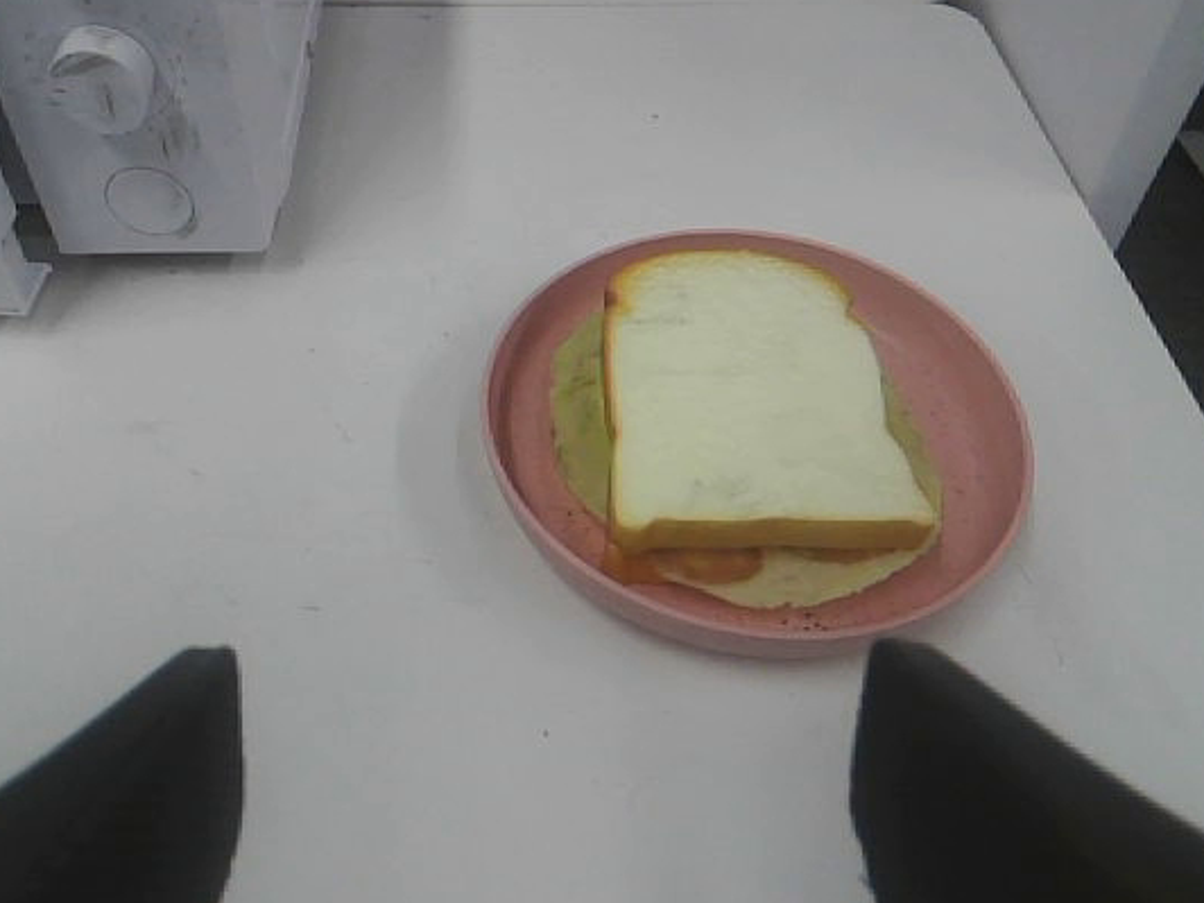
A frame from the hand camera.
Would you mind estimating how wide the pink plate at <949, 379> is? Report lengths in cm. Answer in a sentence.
The pink plate at <949, 379> is roughly 20.4 centimeters across.

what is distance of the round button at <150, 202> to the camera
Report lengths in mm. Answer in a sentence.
The camera is separated from the round button at <150, 202> by 485 millimeters.

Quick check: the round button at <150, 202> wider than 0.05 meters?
no

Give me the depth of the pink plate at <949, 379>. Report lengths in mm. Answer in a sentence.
The pink plate at <949, 379> sits 465 millimeters from the camera.

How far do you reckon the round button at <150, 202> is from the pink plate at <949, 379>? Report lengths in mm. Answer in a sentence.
Measured in 3D, the distance from the round button at <150, 202> to the pink plate at <949, 379> is 343 millimeters.

